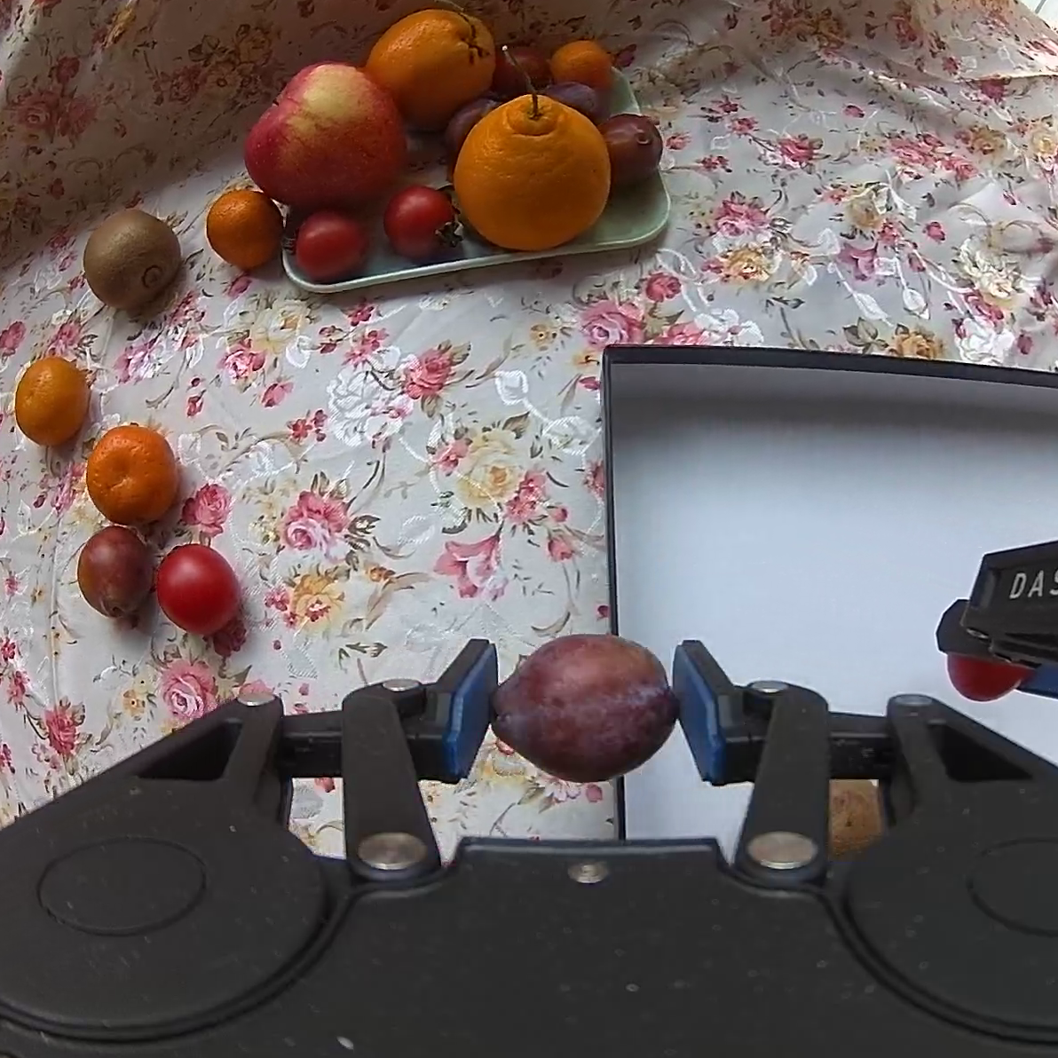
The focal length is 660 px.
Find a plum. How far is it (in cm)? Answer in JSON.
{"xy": [585, 709], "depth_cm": 11.4}
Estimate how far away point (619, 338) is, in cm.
28.2
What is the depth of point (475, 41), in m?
0.27
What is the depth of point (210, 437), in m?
0.26
